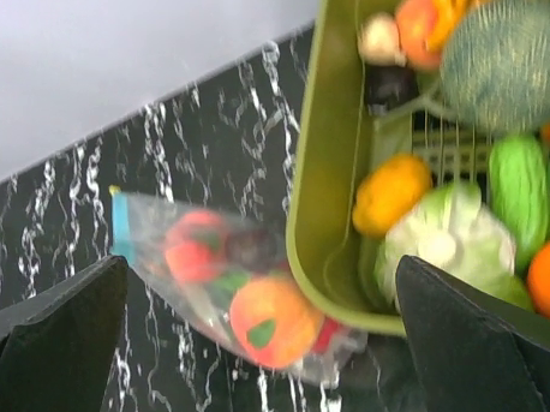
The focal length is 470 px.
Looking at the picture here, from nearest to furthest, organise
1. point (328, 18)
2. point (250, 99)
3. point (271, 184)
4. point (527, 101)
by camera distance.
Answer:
point (527, 101), point (328, 18), point (271, 184), point (250, 99)

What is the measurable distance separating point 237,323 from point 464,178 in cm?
27.4

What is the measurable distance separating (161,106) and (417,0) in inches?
16.96

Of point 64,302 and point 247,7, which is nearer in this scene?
point 64,302

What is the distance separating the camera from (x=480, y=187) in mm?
471

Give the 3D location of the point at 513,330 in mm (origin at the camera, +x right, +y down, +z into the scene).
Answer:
(44, 23, 87)

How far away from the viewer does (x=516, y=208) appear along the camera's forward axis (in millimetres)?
405

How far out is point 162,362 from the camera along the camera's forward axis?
59.1 centimetres

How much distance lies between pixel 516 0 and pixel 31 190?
79.2 cm

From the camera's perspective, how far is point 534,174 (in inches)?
16.14

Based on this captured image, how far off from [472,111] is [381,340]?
0.241 meters

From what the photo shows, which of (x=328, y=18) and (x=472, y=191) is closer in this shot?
(x=472, y=191)

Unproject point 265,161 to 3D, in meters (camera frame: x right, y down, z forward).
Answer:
(-0.012, -0.059, 0.625)

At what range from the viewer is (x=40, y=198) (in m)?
0.816

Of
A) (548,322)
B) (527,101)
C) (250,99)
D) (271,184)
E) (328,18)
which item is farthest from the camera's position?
(250,99)

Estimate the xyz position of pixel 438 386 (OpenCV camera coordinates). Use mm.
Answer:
(41, 45, 117)

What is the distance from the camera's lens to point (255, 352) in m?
0.378

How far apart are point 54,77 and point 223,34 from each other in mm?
258

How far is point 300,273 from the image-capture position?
36.2cm

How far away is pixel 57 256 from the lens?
2.442 feet

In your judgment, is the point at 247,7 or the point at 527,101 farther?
the point at 247,7

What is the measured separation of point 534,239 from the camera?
39.3cm

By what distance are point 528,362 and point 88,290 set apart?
97 millimetres
